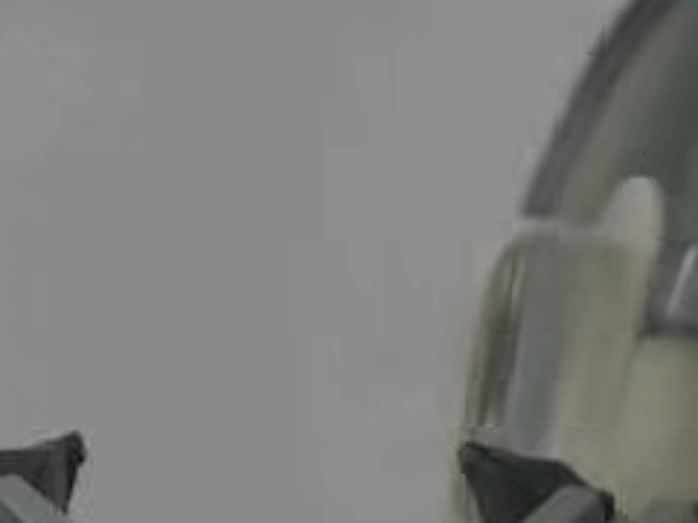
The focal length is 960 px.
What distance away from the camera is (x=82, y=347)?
1.850 ft

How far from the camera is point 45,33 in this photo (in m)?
0.541

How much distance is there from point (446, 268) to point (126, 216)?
19.8 centimetres

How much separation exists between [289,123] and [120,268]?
133mm

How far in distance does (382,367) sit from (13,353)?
225 millimetres

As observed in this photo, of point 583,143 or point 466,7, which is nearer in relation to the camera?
point 583,143

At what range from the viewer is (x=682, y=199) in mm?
384

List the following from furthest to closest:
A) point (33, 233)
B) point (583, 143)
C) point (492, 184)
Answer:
point (492, 184)
point (33, 233)
point (583, 143)

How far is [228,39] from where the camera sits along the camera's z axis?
1.842 feet

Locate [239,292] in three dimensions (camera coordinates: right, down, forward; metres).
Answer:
(-0.068, 0.018, 0.578)

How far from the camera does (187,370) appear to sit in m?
0.578

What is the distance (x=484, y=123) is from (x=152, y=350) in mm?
244

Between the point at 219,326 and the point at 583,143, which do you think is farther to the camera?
the point at 219,326

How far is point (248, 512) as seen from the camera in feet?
1.947

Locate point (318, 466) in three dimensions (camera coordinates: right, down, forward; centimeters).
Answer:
(-2.1, 12.6, 59.8)

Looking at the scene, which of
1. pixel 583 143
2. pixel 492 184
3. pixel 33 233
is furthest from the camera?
pixel 492 184

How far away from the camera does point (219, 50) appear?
561 millimetres

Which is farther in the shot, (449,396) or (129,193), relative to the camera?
(449,396)

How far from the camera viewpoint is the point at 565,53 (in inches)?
23.60

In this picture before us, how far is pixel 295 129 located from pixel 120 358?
0.174 m

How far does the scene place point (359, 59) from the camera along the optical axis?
577mm

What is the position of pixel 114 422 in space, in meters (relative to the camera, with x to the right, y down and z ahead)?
(-0.143, 0.098, 0.573)

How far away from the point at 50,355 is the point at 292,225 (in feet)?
0.542
